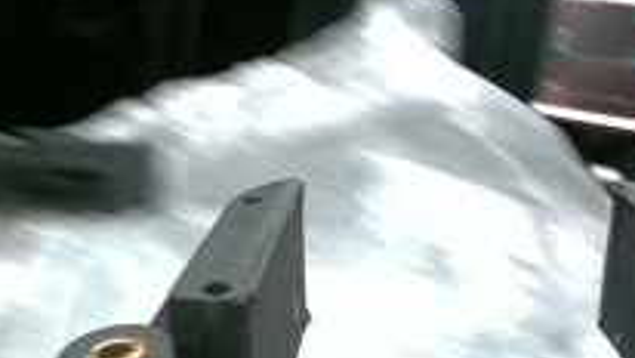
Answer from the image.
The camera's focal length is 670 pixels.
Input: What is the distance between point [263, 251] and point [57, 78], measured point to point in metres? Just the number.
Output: 1.51
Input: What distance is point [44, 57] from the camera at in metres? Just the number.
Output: 1.45
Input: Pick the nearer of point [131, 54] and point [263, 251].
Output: point [263, 251]
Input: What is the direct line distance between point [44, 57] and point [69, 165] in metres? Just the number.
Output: 1.35
